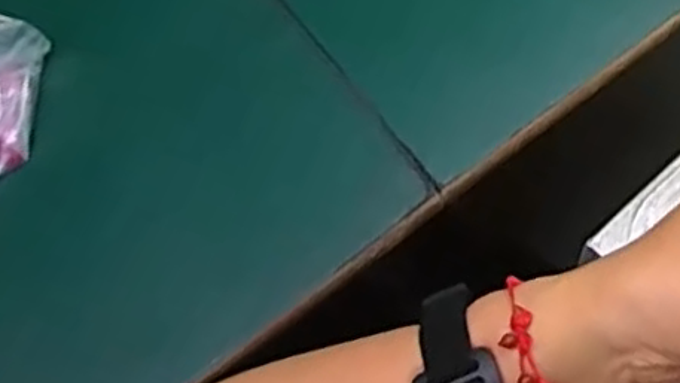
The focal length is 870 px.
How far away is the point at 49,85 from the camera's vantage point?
20.35 inches

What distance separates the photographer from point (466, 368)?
13.50 inches

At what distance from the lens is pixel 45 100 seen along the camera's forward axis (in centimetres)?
51.3

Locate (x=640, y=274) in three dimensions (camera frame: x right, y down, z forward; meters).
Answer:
(0.114, 0.031, 0.320)

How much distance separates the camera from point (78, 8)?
525 millimetres

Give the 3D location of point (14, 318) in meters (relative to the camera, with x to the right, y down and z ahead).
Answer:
(-0.164, 0.063, 0.473)

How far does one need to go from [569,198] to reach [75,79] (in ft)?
0.98

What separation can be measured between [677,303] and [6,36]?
1.262 feet

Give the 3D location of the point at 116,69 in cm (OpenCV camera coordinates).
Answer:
(-12.8, -7.2, 51.6)

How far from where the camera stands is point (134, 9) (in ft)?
1.72

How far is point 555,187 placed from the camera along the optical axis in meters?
0.52

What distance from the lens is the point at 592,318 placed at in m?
0.33

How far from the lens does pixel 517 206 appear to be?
51.3 centimetres

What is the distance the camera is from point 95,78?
51.7cm
